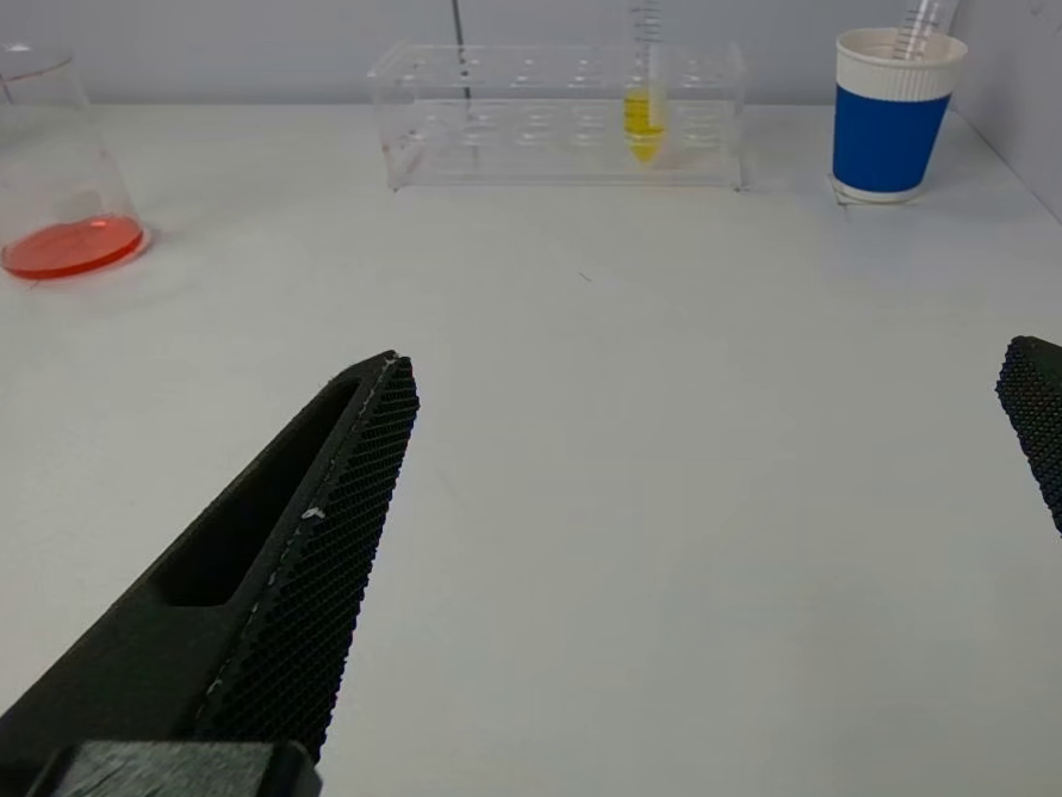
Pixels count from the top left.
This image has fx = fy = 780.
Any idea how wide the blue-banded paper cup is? 0.063 m
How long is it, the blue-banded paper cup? 0.089 m
